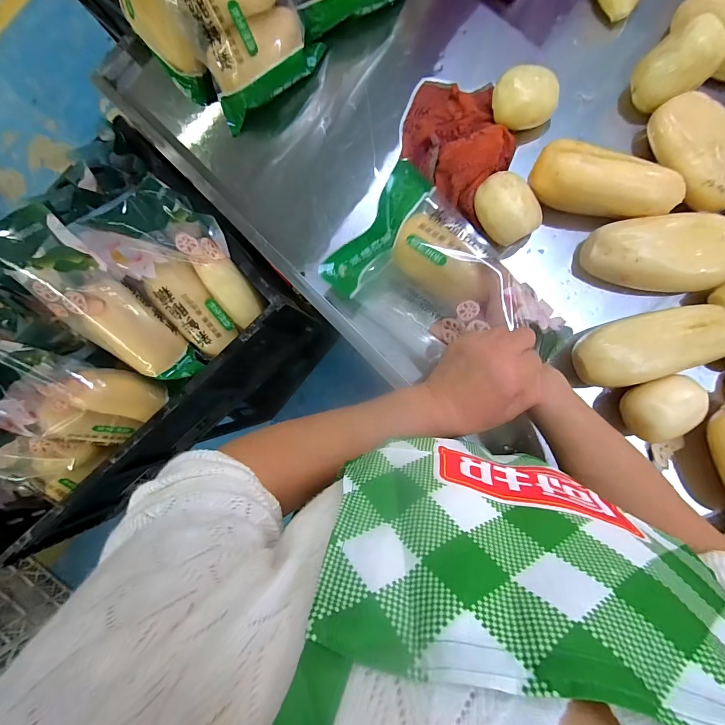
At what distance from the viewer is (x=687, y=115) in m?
0.409

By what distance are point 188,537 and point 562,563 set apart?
202mm

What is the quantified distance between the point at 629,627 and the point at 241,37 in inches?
26.01

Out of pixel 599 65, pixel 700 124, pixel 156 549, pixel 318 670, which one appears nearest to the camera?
pixel 318 670

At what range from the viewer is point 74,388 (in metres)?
0.492

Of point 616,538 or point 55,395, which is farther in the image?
point 55,395

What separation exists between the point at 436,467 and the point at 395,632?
0.345ft

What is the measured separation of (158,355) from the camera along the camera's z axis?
0.517 metres

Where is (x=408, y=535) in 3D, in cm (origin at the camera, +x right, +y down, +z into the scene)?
(2.4, 9.0, 19.0)

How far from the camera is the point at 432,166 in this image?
0.477m

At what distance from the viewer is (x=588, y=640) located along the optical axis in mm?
139

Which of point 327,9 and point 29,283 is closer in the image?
point 29,283

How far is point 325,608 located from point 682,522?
324 mm

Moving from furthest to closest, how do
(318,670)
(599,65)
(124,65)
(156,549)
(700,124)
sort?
(124,65), (599,65), (700,124), (156,549), (318,670)

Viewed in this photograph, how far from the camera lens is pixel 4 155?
5.478 ft

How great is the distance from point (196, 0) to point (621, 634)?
26.69 inches

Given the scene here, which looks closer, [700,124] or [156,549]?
[156,549]

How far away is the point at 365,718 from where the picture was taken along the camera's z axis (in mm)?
124

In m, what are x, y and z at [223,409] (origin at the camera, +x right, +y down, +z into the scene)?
(-0.275, 0.092, 0.723)

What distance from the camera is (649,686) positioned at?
12.8cm

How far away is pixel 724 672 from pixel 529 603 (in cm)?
7.1

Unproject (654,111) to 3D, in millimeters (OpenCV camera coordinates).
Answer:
(355, -305, 443)

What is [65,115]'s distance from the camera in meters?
1.750
